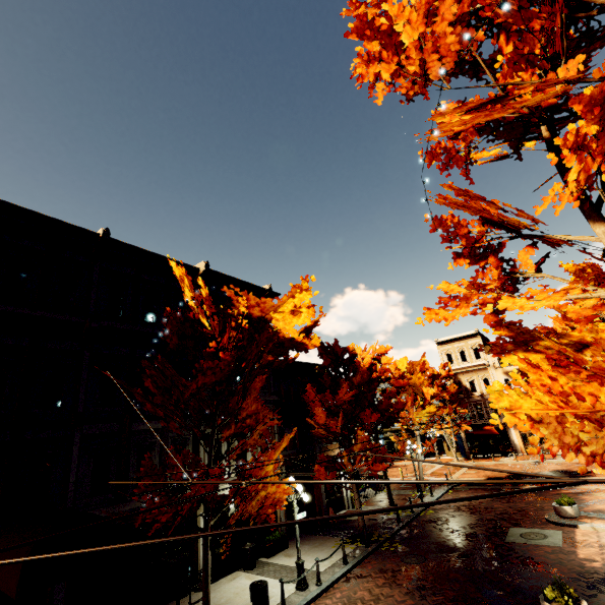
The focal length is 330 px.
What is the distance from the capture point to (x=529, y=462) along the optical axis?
31.9 metres

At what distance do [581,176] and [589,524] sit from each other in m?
18.2

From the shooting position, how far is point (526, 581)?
11.2 m

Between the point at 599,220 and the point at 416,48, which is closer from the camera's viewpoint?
the point at 416,48

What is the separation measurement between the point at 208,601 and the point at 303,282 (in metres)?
10.0

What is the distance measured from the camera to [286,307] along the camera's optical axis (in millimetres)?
10356

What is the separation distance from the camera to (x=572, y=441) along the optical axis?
4.17 meters

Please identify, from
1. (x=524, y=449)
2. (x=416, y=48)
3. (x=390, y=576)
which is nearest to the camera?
(x=416, y=48)

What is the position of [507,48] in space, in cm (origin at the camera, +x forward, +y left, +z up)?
(680, -420, 520)

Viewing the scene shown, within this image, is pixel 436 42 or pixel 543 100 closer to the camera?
pixel 436 42

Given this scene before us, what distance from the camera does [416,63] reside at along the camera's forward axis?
5747 millimetres

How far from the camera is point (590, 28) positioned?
268 inches

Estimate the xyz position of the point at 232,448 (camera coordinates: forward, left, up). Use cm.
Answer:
(1142, 250, -519)

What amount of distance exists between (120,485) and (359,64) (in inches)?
640

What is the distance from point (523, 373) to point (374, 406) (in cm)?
1154

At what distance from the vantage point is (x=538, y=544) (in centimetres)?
1382

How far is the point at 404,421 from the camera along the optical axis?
25.1m

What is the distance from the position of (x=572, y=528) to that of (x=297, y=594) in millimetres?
13045

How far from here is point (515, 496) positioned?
21.2 meters

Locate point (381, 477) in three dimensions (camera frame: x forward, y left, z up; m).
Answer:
(26.24, -6.33, -14.09)

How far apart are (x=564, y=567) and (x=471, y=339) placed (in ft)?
106

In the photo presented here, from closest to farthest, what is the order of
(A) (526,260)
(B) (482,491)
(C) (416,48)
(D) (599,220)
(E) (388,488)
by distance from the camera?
(C) (416,48) < (D) (599,220) < (A) (526,260) < (E) (388,488) < (B) (482,491)

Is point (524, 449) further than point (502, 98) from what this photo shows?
Yes
